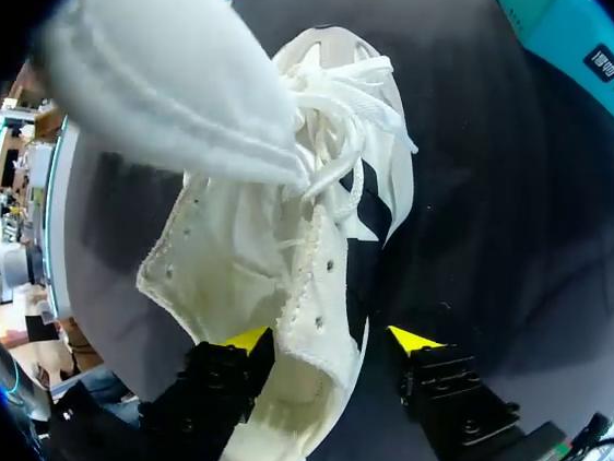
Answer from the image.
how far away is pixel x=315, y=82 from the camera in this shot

That's 8.8 cm.

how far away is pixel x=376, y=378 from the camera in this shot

That's 15.5 cm.

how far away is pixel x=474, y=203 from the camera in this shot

That's 13.5 cm.

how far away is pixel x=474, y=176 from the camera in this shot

That's 13.4 cm.

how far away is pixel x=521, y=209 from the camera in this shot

That's 12.1 cm.

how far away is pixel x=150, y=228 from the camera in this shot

That's 22.8 cm.

